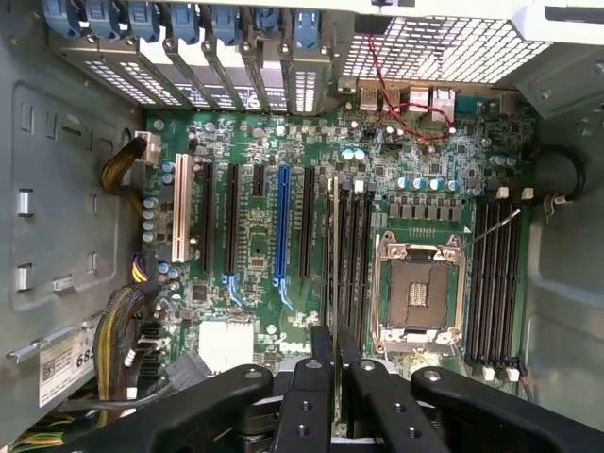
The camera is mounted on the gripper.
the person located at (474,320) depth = Person not found
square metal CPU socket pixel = (418,292)
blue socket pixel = (281,227)
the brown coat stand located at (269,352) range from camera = Not in the image
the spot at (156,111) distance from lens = 29.9 cm
